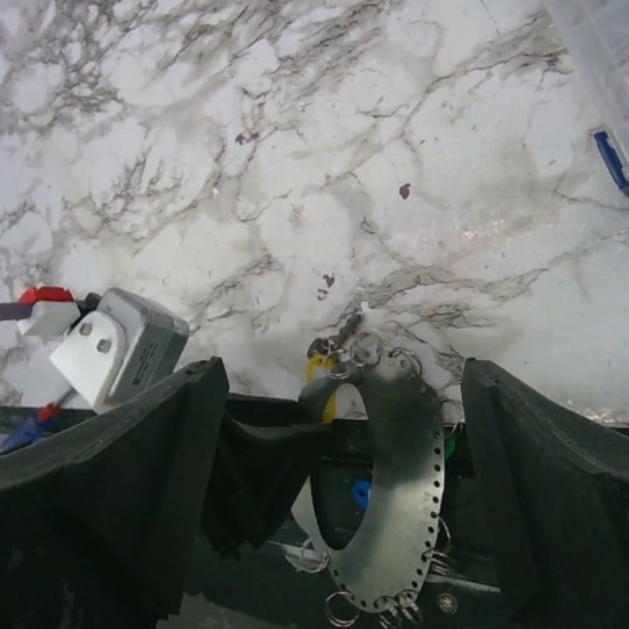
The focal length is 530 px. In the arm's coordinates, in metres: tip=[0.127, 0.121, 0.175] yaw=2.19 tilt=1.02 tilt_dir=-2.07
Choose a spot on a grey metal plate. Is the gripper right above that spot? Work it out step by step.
Grey metal plate: at (382, 564)
Spot straight below the gripper: (531, 341)
Gap right in the picture ~ -0.096 m
Gap up in the picture ~ -0.144 m
Picture right, in the arm's axes = (cos(yaw), sin(yaw)) = (cos(2.19), sin(2.19)) = (-0.580, 0.814)
Picture up, in the arm's axes = (-sin(yaw), cos(yaw)) = (-0.814, -0.580)
Move = gap right * picture right + gap up * picture up = -0.096 * (-0.580, 0.814) + (-0.144) * (-0.814, -0.580) = (0.173, 0.005) m
Goal = tip + move = (0.127, 0.121) + (0.173, 0.005) = (0.300, 0.126) m
Distance to move = sqrt(0.173**2 + 0.005**2) = 0.173 m
Lined up (within 0.02 m)? 0.173 >= 0.02, so no
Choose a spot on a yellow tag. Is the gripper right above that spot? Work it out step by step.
Yellow tag: at (319, 364)
Spot straight below the gripper: (531, 341)
Gap right in the picture ~ -0.143 m
Gap up in the picture ~ -0.018 m
Picture right, in the arm's axes = (cos(yaw), sin(yaw)) = (cos(2.19), sin(2.19)) = (-0.580, 0.814)
Picture up, in the arm's axes = (-sin(yaw), cos(yaw)) = (-0.814, -0.580)
Move = gap right * picture right + gap up * picture up = -0.143 * (-0.580, 0.814) + (-0.018) * (-0.814, -0.580) = (0.098, -0.106) m
Goal = tip + move = (0.127, 0.121) + (0.098, -0.106) = (0.225, 0.015) m
Distance to move = sqrt(0.098**2 + (-0.106)**2) = 0.144 m
Lined up (within 0.02 m)? 0.144 >= 0.02, so no
